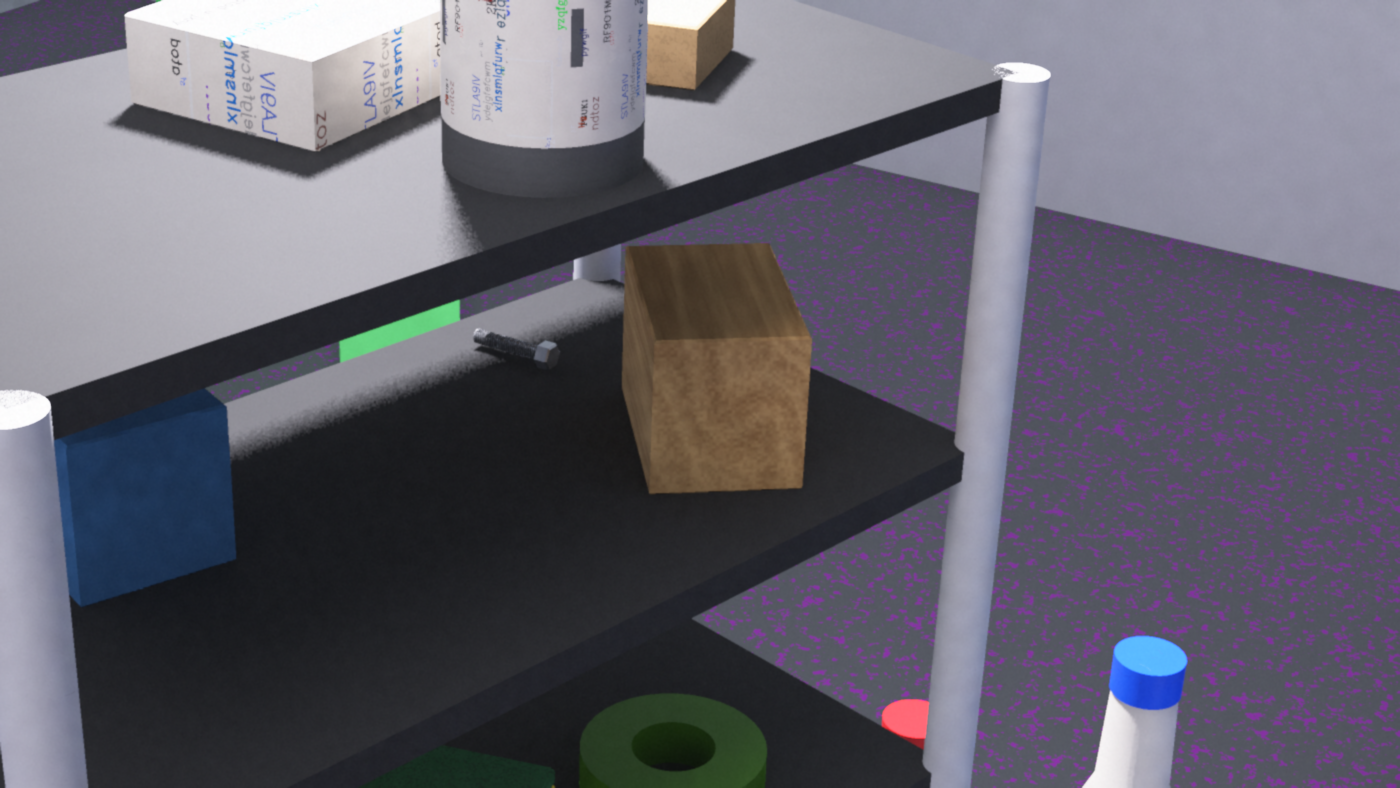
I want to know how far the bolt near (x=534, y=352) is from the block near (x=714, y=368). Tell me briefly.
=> Estimated: 12.3 cm.
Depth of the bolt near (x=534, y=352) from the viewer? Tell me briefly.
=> Maybe 87.2 cm.
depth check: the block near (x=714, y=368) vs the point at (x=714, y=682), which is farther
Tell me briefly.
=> It would be the point at (x=714, y=682).
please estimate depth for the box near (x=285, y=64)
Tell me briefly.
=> Around 66.9 cm.
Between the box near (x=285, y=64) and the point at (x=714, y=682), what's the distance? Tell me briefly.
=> ~36.8 cm
